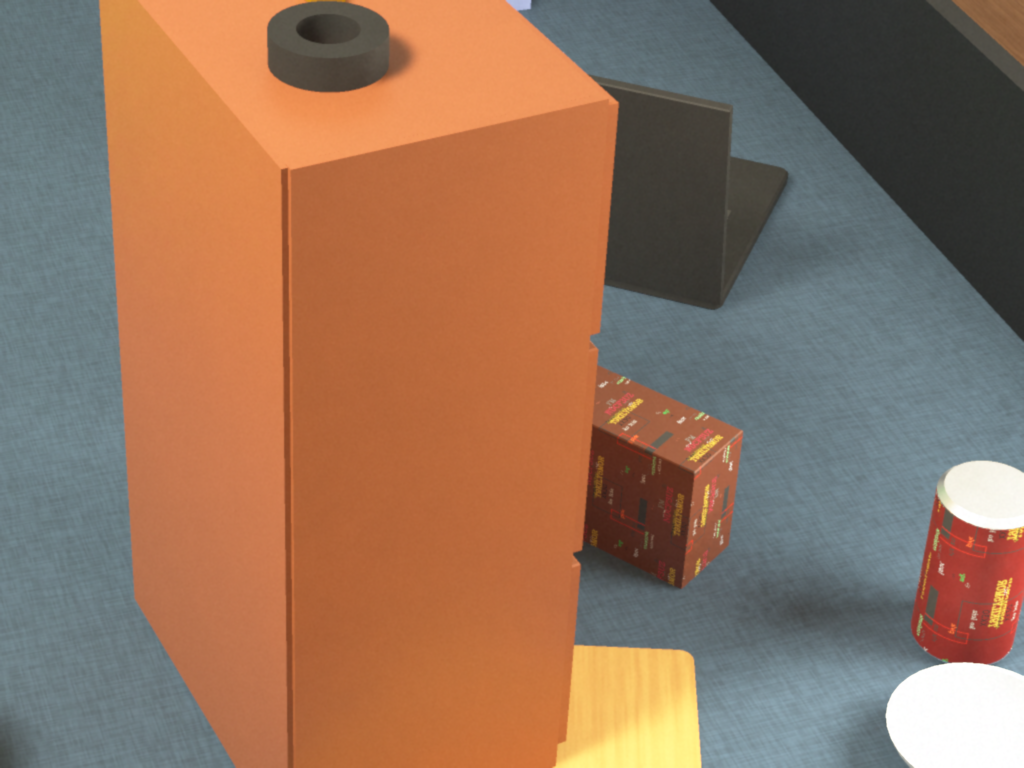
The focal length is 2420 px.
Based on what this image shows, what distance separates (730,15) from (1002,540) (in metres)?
0.894

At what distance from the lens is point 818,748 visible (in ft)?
4.842

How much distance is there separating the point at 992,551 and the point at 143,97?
1.927 feet

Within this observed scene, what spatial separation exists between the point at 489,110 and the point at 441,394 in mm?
156

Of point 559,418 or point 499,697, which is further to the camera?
point 499,697

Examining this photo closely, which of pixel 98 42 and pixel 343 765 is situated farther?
pixel 98 42

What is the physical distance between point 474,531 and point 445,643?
0.252 feet

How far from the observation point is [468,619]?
1341mm

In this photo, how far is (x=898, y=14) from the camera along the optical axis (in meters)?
1.944

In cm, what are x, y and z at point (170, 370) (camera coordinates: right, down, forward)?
(-19.2, -0.8, 135.6)

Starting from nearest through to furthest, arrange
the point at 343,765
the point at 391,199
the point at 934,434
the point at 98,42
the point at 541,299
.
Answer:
1. the point at 391,199
2. the point at 541,299
3. the point at 343,765
4. the point at 934,434
5. the point at 98,42

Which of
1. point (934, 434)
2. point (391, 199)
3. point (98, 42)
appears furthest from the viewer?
point (98, 42)

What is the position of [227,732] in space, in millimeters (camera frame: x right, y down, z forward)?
(-169, 207, 1434)

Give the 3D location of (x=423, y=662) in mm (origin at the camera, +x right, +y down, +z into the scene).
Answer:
(-49, 155, 1342)

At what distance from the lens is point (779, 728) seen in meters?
1.489

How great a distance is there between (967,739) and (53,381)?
0.701 metres

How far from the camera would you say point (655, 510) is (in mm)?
1570

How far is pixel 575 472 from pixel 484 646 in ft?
0.391

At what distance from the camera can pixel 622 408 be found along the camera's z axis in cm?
158.5

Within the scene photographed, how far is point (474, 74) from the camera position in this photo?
119.8cm

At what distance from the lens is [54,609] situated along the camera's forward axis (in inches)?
60.88

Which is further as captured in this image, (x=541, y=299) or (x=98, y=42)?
(x=98, y=42)

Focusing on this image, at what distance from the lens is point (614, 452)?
156.9cm
